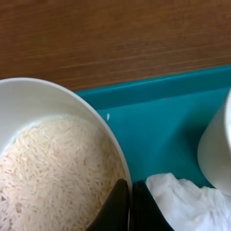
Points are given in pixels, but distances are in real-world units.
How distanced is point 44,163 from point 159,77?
11.0 centimetres

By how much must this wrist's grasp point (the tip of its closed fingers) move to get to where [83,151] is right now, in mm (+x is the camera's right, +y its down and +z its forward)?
(-26, -11, 37)

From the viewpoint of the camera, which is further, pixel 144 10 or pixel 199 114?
pixel 144 10

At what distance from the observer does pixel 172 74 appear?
0.190m

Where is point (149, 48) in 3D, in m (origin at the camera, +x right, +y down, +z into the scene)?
(0.033, -0.065, 0.201)

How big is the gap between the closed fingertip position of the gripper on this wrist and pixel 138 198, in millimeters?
23

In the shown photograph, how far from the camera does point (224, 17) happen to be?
20.4 centimetres

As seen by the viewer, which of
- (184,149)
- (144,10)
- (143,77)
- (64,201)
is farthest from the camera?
(144,10)

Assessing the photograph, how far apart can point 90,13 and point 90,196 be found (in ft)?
0.607

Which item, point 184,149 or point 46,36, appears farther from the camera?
point 46,36

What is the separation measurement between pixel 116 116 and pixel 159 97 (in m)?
0.041

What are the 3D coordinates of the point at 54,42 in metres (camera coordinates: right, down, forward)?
(-0.062, -0.074, 0.215)

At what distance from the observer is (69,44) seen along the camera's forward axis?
0.213 m

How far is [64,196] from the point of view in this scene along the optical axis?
129 mm

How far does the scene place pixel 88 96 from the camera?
0.175m

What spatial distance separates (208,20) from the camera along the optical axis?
0.205 m

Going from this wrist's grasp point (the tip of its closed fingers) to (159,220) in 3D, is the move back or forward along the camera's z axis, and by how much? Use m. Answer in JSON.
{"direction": "back", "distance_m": 0.036}

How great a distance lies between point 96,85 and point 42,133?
74 millimetres

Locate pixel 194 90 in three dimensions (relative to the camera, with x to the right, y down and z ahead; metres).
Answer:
(0.069, -0.022, 0.177)

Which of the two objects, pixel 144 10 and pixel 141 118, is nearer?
pixel 141 118

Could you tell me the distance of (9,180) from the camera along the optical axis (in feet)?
0.451

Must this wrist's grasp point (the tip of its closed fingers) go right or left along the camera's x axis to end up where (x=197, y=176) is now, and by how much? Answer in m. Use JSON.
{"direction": "right", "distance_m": 0.057}

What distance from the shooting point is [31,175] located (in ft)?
0.444

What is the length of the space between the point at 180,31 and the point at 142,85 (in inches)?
3.10

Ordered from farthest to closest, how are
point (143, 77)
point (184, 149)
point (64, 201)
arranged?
point (143, 77) > point (184, 149) > point (64, 201)

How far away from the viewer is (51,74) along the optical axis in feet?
0.668

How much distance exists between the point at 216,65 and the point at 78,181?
0.157 metres
